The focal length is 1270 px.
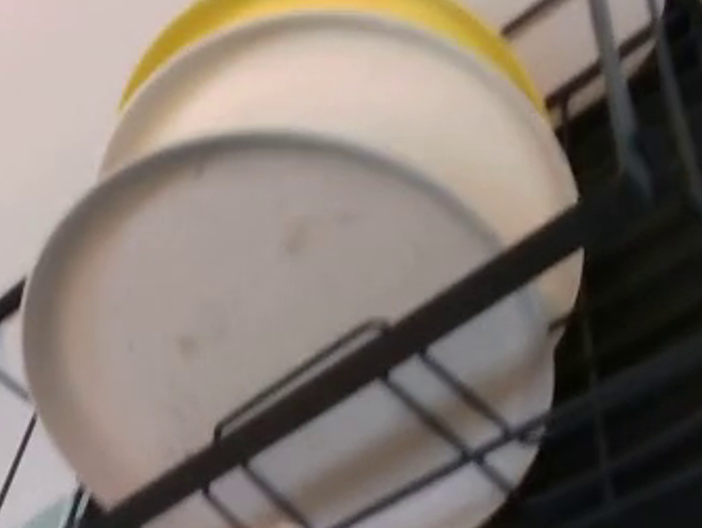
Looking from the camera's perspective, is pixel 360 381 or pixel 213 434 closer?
pixel 360 381

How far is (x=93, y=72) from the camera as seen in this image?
647mm

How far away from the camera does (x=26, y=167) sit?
2.228 feet

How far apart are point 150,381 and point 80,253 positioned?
61 millimetres

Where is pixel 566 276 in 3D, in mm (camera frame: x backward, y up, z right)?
(-489, -5, 81)

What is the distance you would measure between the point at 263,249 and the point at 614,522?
0.15 metres

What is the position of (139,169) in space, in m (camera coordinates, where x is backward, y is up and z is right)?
(-0.435, 0.033, -0.073)

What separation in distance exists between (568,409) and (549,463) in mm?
53

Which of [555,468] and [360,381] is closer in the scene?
[360,381]

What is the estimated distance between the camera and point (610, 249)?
53.1cm

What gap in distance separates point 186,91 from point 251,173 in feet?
0.22

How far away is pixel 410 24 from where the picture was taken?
0.45 metres

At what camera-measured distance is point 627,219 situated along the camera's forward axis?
1.112ft

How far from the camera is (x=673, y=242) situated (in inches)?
19.96

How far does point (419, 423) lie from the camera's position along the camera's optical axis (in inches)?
18.39

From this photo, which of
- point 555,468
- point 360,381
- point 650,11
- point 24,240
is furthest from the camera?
point 24,240

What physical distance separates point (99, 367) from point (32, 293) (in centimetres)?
4.5

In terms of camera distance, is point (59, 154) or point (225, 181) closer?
point (225, 181)

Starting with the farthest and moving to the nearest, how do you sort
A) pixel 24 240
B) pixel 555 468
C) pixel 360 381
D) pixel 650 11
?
1. pixel 24 240
2. pixel 650 11
3. pixel 555 468
4. pixel 360 381

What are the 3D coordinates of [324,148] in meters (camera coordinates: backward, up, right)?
(-0.425, 0.038, -0.009)

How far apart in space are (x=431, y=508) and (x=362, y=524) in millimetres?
29

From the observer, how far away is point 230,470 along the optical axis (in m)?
0.40

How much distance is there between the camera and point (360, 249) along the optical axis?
0.44 m
